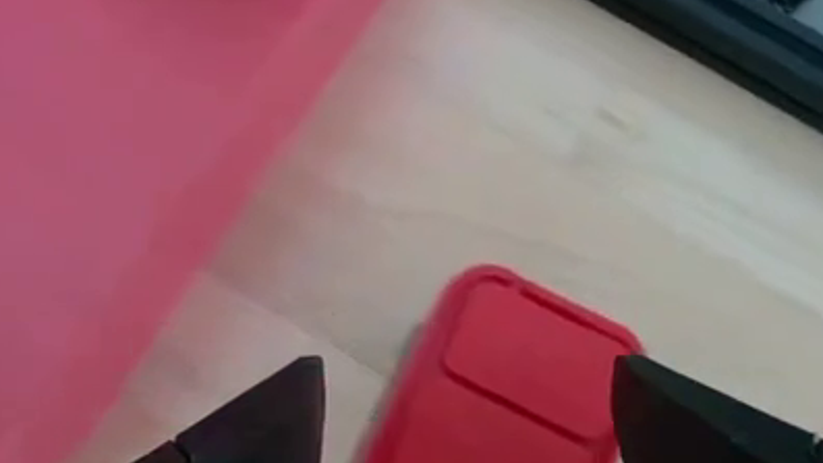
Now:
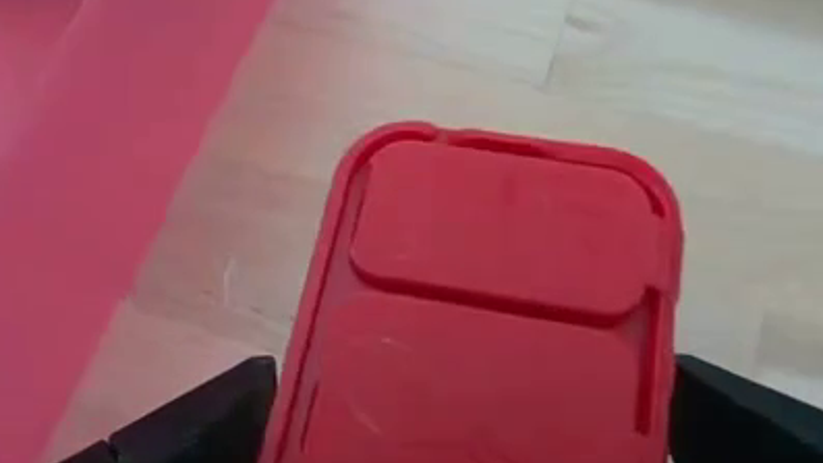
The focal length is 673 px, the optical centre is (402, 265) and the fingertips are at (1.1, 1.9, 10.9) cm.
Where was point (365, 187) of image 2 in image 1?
[461, 313]
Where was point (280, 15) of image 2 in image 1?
[360, 44]
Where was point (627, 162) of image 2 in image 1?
[625, 335]
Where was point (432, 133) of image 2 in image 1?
[509, 280]
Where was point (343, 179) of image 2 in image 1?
[447, 298]
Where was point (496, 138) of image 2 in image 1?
[547, 297]
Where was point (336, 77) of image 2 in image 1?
[397, 116]
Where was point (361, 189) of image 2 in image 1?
[457, 312]
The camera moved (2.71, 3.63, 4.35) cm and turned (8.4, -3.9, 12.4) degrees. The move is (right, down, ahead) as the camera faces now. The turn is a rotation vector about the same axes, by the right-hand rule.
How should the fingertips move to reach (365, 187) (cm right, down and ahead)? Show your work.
Match in image 1: (461, 313)
Lens distortion: small
With the camera's turn undone = (461, 313) rotated by (-8.4, 3.9, -12.4) degrees = (529, 395)
Shift in y = 395 − 187 = 208 px
Pixels from centre = 395 − 265 = 130 px
Depth = (focal length × move down − pixels from centre × move ahead) / shift = (673 × 3.63 − 130 × 4.35) / 208 = (2442.99 − 565.5) / 208 = 1877.49 / 208 = 9.0 cm
Right of the camera = (x − centre x) × depth / focal length = (365 − 402) × 9.0 / 673 = -0.5 cm
Down from the camera = (y − centre y) × depth / focal length = (187 − 265) × 9.0 / 673 = -1.0 cm
From the fingertips = (right, down, depth) − fingertips = (-0.5, -1.0, 9.0) − (1.1, 1.9, 10.9) = (-1.6, -2.9, -1.9) cm
If I closed now, would that point be between the fingertips? no
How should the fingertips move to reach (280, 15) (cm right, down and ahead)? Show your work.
Match in image 1: (360, 44)
Lens distortion: small
With the camera's turn undone = (360, 44) rotated by (-8.4, 3.9, -12.4) degrees = (372, 158)
Shift in y = 158 − 15 = 143 px
Pixels from centre = 158 − 265 = -107 px
Depth = (focal length × move down − pixels from centre × move ahead) / shift = (673 × 3.63 − (-107) × 4.35) / 143 = (2442.99 − (-465.45)) / 143 = 2908.44 / 143 = 20.3 cm
Right of the camera = (x − centre x) × depth / focal length = (280 − 402) × 20.3 / 673 = -3.7 cm
Down from the camera = (y − centre y) × depth / focal length = (15 − 265) × 20.3 / 673 = -7.5 cm
From the fingertips = (right, down, depth) − fingertips = (-3.7, -7.5, 20.3) − (1.1, 1.9, 10.9) = (-4.8, -9.4, 9.4) cm
If I closed now, would that point be between the fingertips? no
